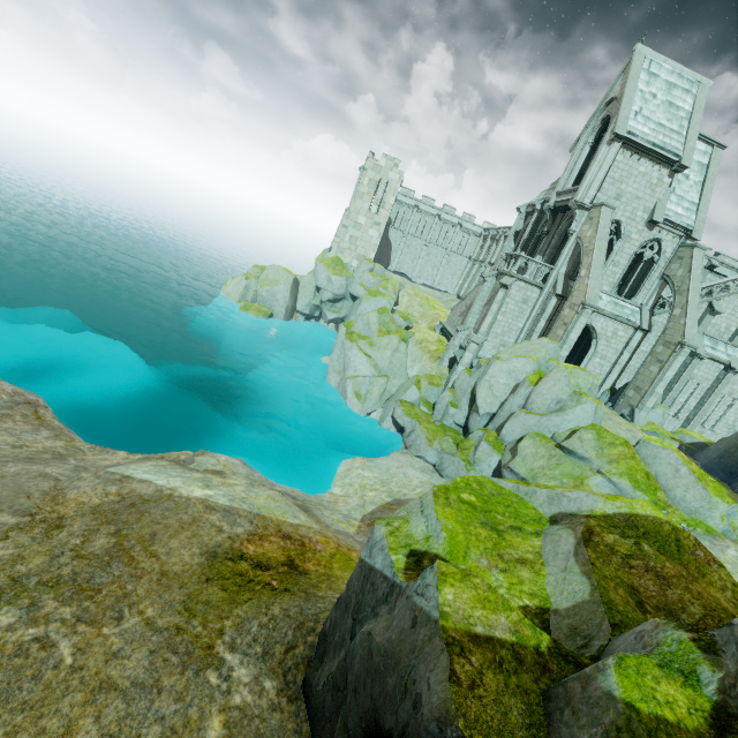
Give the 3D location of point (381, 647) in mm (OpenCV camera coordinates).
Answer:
(132, 3031, 4016)

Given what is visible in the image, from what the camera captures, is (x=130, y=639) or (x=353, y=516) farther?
(x=353, y=516)

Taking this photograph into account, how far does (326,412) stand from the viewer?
1136 inches

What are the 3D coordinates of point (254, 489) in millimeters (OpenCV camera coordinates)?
(-3775, 3965, 12141)

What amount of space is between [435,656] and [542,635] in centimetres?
122

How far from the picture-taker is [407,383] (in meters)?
28.3

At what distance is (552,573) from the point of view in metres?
5.08

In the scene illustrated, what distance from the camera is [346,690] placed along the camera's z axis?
4676 millimetres

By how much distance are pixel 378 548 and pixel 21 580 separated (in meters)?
6.80

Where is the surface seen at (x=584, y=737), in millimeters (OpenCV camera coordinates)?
(1516, 2597, 2602)

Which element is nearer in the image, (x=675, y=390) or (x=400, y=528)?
(x=400, y=528)

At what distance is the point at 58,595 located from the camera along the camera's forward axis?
6.84 meters

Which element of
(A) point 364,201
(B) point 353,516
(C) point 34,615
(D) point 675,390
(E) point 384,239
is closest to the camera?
(C) point 34,615

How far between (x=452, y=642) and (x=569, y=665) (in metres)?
1.22

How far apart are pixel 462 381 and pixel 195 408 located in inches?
709

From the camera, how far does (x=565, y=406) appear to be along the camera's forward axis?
1753 centimetres

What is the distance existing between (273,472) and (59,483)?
11256 mm

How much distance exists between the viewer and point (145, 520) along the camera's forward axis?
8.91 meters

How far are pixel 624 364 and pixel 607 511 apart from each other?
25751 mm

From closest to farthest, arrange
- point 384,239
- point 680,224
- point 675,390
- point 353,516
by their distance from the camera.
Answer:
point 353,516 < point 680,224 < point 675,390 < point 384,239

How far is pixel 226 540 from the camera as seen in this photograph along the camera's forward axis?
30.1ft

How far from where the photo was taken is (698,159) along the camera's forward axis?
82.0 feet

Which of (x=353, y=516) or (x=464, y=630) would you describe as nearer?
(x=464, y=630)
